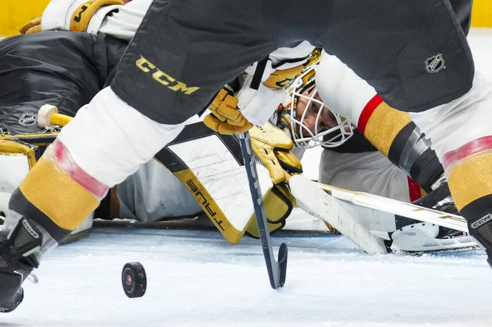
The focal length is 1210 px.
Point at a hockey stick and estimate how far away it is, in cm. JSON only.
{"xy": [261, 218], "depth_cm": 276.9}
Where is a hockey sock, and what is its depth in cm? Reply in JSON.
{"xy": [57, 193], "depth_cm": 231.6}
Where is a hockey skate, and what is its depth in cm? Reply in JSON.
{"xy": [0, 274], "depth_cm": 234.1}
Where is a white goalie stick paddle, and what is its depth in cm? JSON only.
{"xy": [433, 216], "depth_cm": 302.6}
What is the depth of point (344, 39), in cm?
226.5
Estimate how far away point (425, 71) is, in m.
2.275
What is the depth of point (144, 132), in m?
2.287
